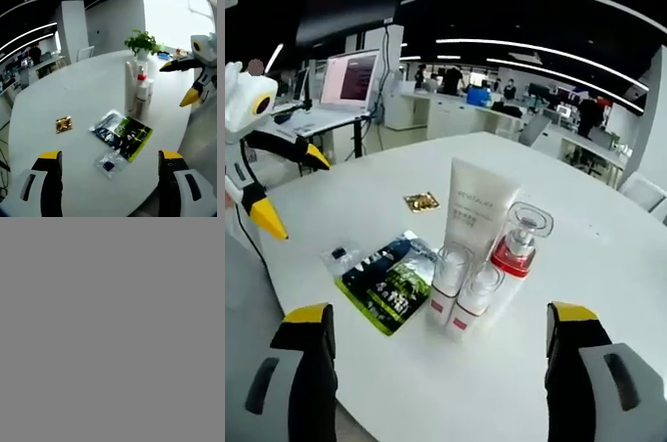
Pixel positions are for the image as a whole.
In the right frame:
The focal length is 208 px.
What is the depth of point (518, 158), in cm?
82.3
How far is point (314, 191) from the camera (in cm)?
44.3
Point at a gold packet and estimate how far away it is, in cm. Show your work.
Position in the image: (420, 203)
Endpoints: (407, 204), (436, 199)
Size in pixels = sqrt((436 - 407)^2 + (204 - 199)^2) = 29 px
Actual size ≈ 6.6 cm
Distance = focal length * actual size / size in pixels = 208 * 6.6 / 29 = 47.3 cm
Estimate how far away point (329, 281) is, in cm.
26.0
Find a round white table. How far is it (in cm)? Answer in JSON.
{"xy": [602, 272], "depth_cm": 32.5}
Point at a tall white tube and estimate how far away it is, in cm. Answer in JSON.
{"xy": [473, 211], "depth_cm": 17.6}
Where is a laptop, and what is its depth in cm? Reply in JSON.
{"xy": [348, 82], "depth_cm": 59.9}
